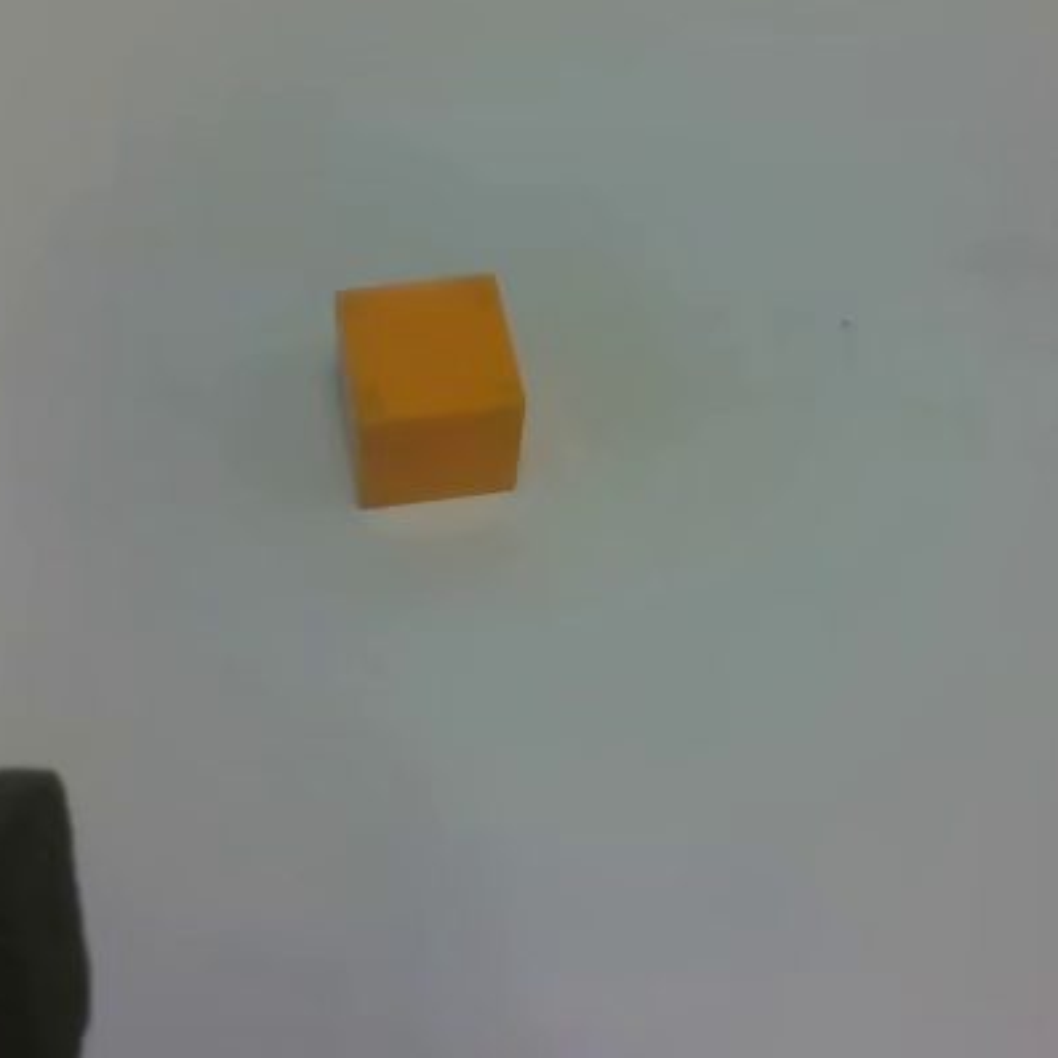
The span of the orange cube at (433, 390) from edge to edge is 4.0 cm.
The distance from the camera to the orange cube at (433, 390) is 37.1 cm.
